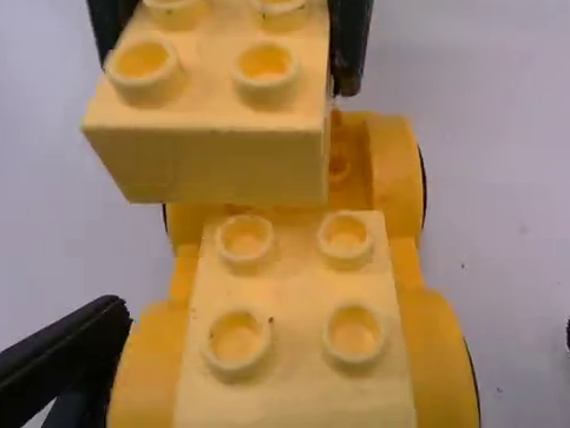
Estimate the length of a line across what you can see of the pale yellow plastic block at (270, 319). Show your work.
Actual size ~ 3.2 cm
Edges: (189, 319), (400, 319)
Apparent size = 400 - 189 = 211 px
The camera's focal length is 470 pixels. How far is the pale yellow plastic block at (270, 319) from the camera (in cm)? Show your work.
Depth = focal length * actual size / apparent size = 470 * 3.2 / 211 = 7.1 cm
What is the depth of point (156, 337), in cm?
7.0
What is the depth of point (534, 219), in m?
0.13
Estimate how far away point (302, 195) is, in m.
0.07
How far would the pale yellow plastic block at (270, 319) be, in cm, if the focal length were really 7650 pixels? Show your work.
Depth = focal length * actual size / apparent size = 7650 * 3.2 / 211 = 116.0 cm
